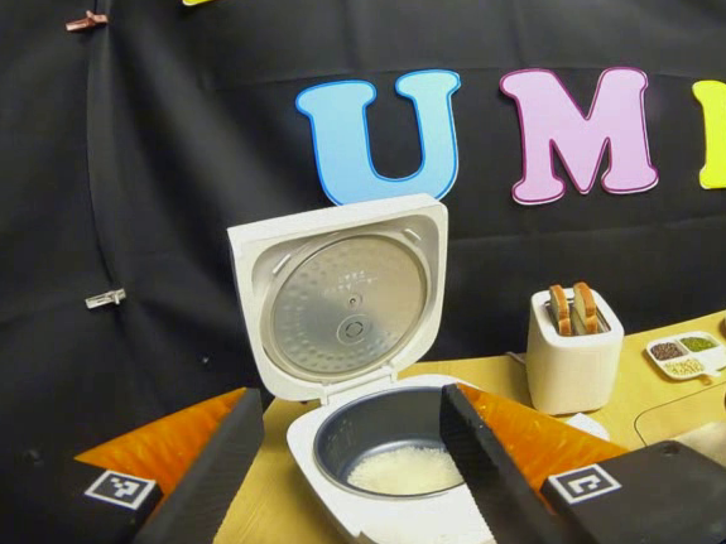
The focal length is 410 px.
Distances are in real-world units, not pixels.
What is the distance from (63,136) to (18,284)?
0.374 meters

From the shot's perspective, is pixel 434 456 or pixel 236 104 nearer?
pixel 434 456

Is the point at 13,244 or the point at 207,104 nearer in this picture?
the point at 13,244

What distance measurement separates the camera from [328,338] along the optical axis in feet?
1.408

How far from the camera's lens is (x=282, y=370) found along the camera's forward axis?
409 mm

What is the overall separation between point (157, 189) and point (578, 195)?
90.4 centimetres

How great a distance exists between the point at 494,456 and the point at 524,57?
0.843m

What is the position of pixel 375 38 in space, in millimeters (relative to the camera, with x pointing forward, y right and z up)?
(683, 32, 526)

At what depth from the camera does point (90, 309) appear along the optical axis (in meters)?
0.741

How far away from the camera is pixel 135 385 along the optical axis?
0.850m

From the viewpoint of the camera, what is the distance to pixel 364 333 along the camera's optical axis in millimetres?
452

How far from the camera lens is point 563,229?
2.497ft

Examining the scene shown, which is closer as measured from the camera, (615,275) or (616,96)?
(616,96)

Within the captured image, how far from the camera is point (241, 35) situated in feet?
2.262

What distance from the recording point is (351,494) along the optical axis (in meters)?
0.313

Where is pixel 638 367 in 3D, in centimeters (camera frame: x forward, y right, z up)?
(61.3, 51.0, -22.7)

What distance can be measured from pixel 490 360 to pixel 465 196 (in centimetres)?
38.9
